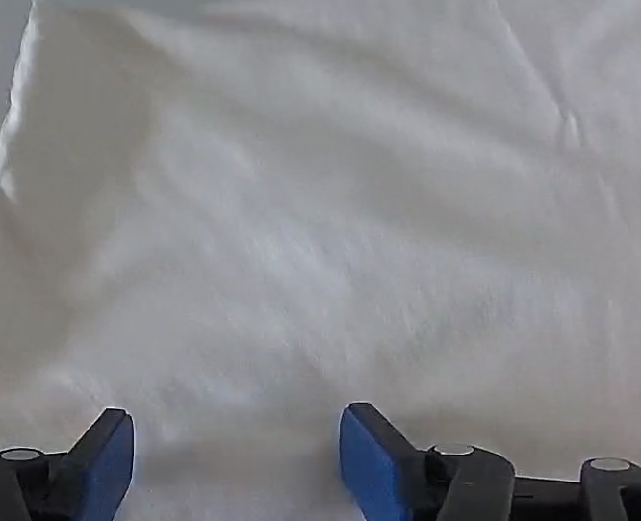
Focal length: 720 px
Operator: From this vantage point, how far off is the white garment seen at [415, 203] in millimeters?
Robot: 208 mm
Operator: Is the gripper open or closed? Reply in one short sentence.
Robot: The gripper is open.
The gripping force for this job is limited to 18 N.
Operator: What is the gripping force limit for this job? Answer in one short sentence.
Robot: The gripping force limit is 18 N.
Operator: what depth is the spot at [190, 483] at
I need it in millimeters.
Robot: 156 mm
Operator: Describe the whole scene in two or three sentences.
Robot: A wrinkled, off-white piece of fabric fills most of the view, with a small area of grey surface showing at the top left. Two black gripper fingers with blue pads reach in from the bottom edge, with a gap between them.
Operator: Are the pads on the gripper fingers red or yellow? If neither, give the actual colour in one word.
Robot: Blue
